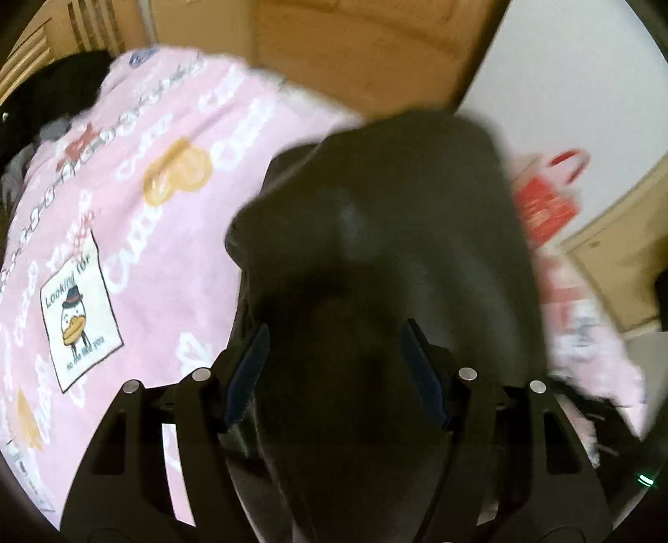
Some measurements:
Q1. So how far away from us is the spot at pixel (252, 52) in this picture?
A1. The depth is 94.7 centimetres.

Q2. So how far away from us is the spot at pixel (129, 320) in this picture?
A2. The depth is 21.0 centimetres.

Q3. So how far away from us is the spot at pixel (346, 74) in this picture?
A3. The depth is 83.9 centimetres.

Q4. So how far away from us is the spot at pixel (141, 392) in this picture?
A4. The depth is 5.7 centimetres.

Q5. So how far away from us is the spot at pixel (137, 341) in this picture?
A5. The depth is 20.4 centimetres.

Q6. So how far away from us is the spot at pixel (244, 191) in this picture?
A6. The depth is 28.1 centimetres.

